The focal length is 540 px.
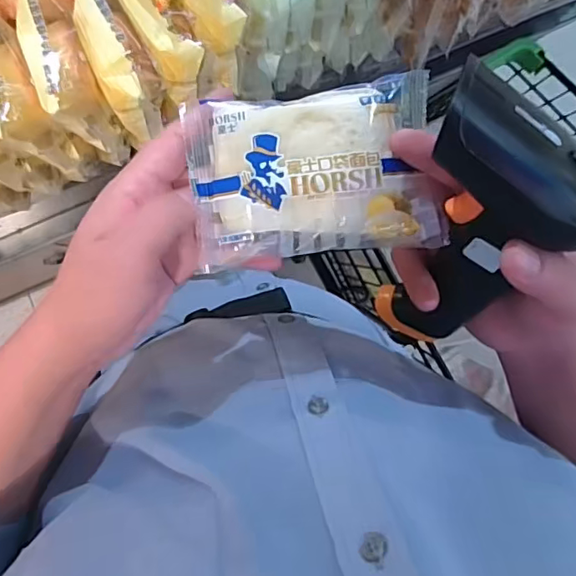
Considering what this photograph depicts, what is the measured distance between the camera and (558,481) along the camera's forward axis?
0.315 metres

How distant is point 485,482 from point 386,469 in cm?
5.0

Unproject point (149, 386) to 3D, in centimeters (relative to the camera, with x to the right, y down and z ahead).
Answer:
(-8.6, 5.6, 33.6)

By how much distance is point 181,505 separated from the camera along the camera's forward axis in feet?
0.878

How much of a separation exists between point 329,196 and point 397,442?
0.439 ft

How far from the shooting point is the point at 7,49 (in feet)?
1.148

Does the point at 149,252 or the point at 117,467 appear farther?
the point at 117,467

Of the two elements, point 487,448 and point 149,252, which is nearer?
point 149,252

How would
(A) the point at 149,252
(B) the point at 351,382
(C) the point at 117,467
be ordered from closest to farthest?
(A) the point at 149,252 < (C) the point at 117,467 < (B) the point at 351,382

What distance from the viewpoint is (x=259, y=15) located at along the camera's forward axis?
1.287 ft

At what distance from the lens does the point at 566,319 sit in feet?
0.974

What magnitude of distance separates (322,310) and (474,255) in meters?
0.181

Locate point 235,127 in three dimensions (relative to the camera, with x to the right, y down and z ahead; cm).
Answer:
(-2.8, -8.4, 26.7)

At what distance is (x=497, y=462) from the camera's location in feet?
1.040

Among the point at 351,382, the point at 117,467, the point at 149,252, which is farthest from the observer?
the point at 351,382

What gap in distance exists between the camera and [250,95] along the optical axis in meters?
0.506

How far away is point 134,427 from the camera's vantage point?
0.315m

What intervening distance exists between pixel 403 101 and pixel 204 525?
8.90 inches

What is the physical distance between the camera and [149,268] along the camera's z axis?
0.843 feet

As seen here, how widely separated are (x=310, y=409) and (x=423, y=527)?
0.077 meters

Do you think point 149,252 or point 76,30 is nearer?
point 149,252

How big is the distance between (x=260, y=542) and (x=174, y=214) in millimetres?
149

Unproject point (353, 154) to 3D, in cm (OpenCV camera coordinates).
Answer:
(3.2, -6.9, 26.9)
